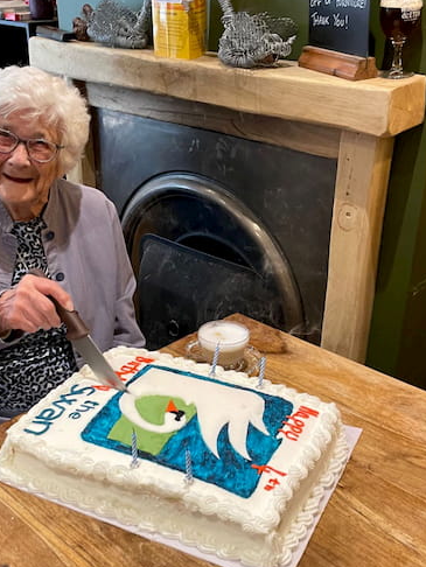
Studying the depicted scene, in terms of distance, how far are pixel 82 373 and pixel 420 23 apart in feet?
3.38

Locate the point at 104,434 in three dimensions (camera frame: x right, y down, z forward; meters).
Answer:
(-0.16, 0.22, 0.99)

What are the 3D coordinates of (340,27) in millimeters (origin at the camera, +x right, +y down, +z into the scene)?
(280, -566, 1592)

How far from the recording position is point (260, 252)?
75.0 inches

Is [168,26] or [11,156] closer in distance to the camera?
[11,156]

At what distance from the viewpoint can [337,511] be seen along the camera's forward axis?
0.96 meters

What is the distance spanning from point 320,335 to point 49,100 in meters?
0.92

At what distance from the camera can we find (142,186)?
221cm

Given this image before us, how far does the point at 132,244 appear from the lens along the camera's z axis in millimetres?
2330

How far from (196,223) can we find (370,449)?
1.13 meters

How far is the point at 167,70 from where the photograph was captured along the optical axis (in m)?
1.88

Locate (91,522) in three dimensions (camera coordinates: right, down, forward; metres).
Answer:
(-0.17, 0.33, 0.93)

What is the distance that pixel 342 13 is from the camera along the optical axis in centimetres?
158

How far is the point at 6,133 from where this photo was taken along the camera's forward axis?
1378 millimetres

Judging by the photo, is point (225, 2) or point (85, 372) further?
point (225, 2)

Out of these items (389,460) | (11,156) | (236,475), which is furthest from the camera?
(11,156)

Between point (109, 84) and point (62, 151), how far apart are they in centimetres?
76

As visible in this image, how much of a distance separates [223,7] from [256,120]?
282 mm

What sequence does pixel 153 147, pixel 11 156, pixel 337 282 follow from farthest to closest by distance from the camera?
pixel 153 147
pixel 337 282
pixel 11 156

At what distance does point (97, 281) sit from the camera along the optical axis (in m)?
1.50

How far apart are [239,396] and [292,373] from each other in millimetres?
250

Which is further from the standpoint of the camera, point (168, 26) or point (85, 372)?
point (168, 26)

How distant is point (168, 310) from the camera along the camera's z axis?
2260 millimetres
